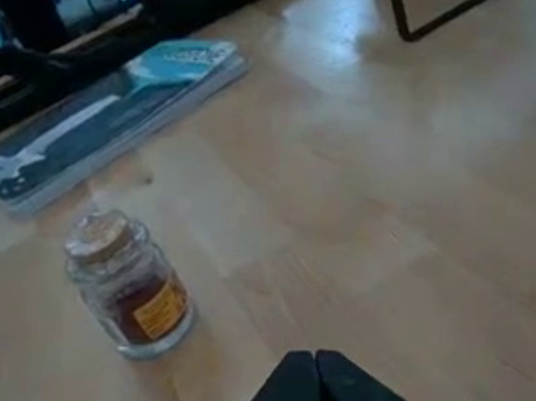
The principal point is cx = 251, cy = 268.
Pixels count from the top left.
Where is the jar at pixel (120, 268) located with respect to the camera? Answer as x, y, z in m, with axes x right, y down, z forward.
-0.056, 0.000, 0.251
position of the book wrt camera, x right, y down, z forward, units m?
-0.125, -0.114, 0.480
